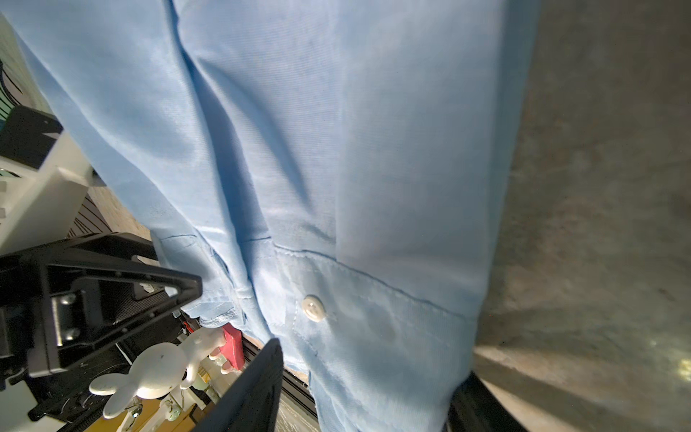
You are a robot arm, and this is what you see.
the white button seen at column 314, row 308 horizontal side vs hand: Left
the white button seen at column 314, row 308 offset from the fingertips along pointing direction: 14 mm
